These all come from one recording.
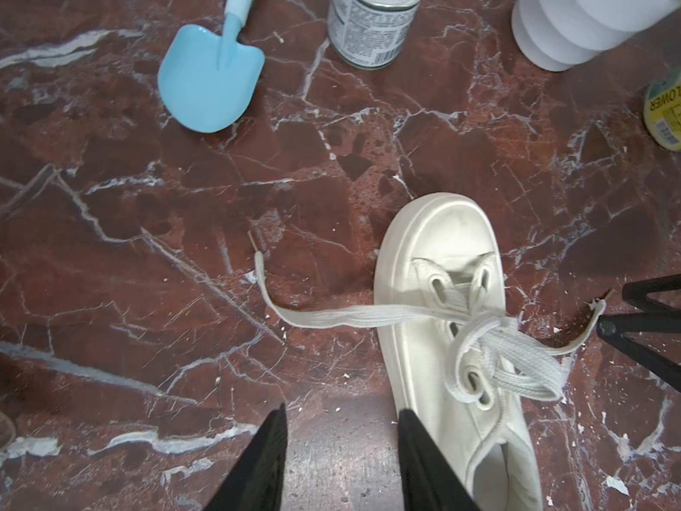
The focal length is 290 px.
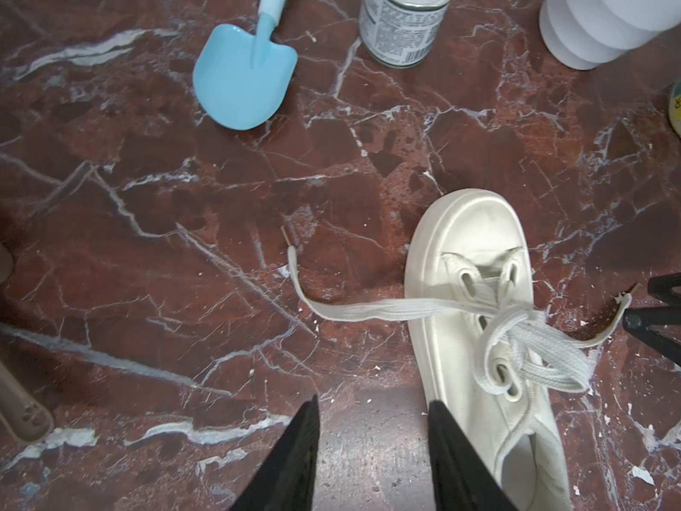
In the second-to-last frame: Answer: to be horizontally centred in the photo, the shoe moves left.
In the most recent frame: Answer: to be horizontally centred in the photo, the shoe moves left.
